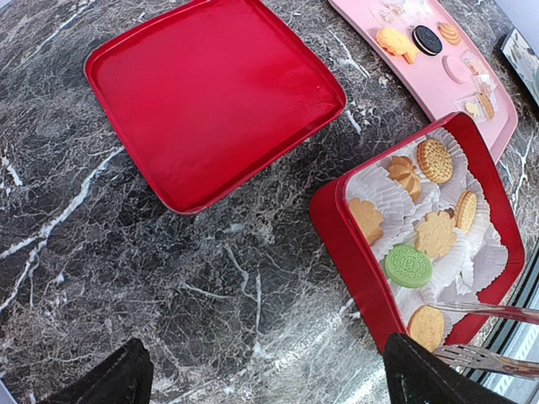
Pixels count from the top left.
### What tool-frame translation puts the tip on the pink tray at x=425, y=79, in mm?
right by 194 mm, up by 106 mm, forward by 265 mm

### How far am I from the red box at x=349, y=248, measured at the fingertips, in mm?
around 120 mm

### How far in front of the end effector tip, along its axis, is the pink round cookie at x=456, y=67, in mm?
around 296 mm

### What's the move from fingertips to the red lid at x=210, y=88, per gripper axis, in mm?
left by 48 mm, up by 82 mm, forward by 192 mm

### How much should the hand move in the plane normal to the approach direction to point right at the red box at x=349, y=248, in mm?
right by 58 mm, down by 21 mm

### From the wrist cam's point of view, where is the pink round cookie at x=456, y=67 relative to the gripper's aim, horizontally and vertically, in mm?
right by 264 mm, up by 134 mm

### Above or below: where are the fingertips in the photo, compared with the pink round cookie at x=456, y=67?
below

